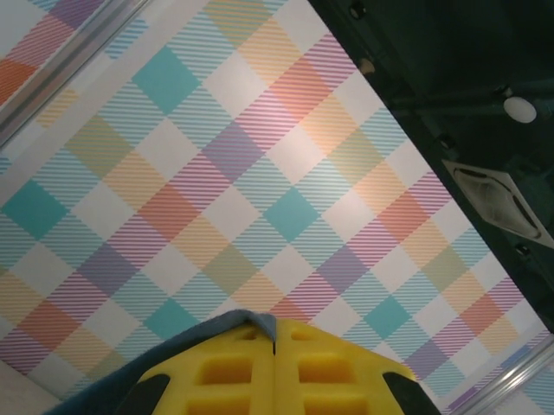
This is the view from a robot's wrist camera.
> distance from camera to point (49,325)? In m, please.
0.695
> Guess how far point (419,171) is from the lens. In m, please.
0.709
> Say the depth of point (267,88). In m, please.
0.631
